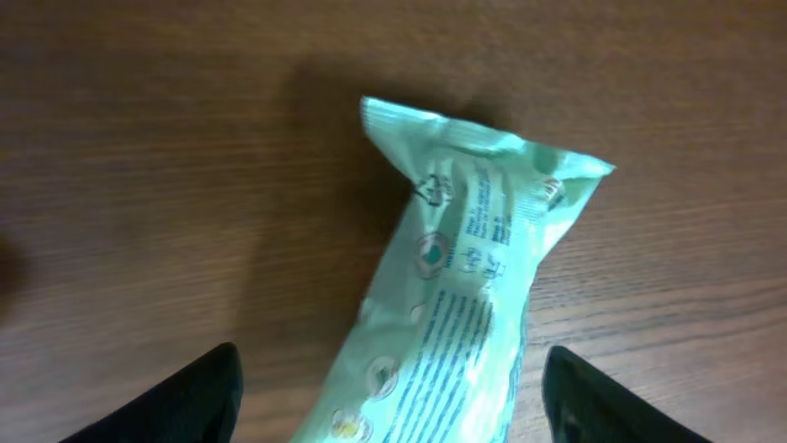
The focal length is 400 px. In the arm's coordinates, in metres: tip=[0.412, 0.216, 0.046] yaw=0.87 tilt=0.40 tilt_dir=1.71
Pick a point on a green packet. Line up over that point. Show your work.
Green packet: at (422, 382)
Spot straight below the gripper: (375, 341)
Error right in the image ≈ 0.010 m
Error up in the image ≈ -0.007 m
Image right, in the arm's axes = (cos(yaw), sin(yaw)) = (cos(0.87), sin(0.87)) = (0.645, 0.764)
Image up, in the arm's axes = (-sin(yaw), cos(yaw)) = (-0.764, 0.645)
Move = error right × image right + error up × image up = 0.010 × (0.645, 0.764) + (-0.007) × (-0.764, 0.645) = (0.012, 0.003) m
Target = tip + move = (0.412, 0.216) + (0.012, 0.003) = (0.424, 0.219) m
Distance to move = √(0.012² + 0.003²) = 0.012 m
Lined up already (within 0.02 m)? 0.012 < 0.02, so yes
